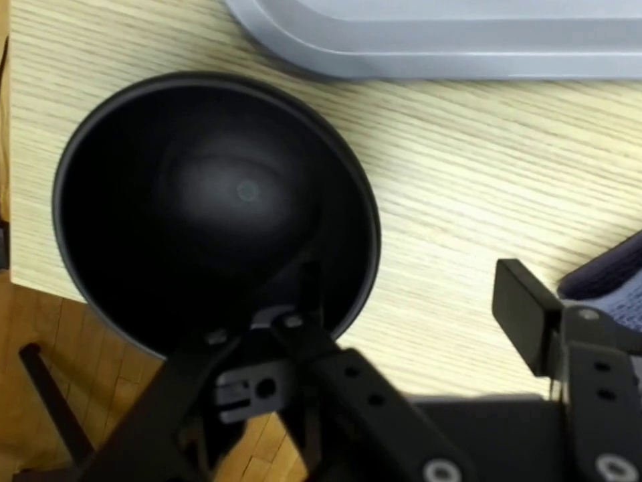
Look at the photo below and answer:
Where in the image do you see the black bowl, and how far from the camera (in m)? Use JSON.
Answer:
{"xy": [201, 194], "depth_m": 0.221}

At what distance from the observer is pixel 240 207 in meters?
0.224

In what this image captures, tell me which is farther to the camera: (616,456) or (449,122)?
(449,122)

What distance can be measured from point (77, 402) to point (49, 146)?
1312mm

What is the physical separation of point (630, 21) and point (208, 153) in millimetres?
176

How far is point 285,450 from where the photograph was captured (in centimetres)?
134.0

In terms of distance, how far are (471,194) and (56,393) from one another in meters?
1.324

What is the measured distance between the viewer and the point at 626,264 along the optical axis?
0.752 feet

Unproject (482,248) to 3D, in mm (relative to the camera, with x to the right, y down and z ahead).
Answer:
(79, 4, 238)

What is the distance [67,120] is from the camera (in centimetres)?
22.7

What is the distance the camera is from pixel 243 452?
135.9 cm

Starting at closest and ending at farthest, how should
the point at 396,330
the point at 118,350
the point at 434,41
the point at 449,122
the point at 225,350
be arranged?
the point at 225,350, the point at 434,41, the point at 449,122, the point at 396,330, the point at 118,350

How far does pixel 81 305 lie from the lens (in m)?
1.185

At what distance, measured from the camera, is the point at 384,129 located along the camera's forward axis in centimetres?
21.7

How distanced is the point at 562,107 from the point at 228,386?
0.181m

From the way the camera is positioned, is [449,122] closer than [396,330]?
Yes

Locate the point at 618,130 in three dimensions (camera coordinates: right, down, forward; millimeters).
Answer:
(127, -47, 209)

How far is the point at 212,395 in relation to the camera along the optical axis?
104 mm
